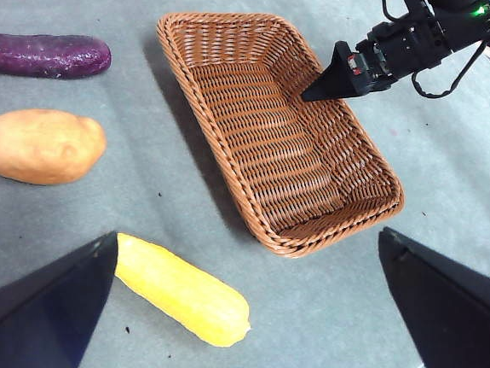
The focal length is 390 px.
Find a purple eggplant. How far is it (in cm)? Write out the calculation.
Location: (40, 54)
Edge pixels: (40, 77), (41, 35)
Apparent span = √((41 - 40)² + (77 - 35)²) = 42 px
Actual span ≈ 4.0 cm
Depth = focal length × actual span / apparent span = 390 × 4.0 / 42 = 37.1 cm
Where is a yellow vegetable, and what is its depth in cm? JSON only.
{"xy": [185, 292], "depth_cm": 29.5}
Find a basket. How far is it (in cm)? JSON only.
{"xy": [346, 227], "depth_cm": 36.4}
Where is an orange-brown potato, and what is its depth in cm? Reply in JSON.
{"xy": [40, 147], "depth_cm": 29.5}
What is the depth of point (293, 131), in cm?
48.8
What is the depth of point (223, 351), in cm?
32.1
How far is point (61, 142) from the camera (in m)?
0.30
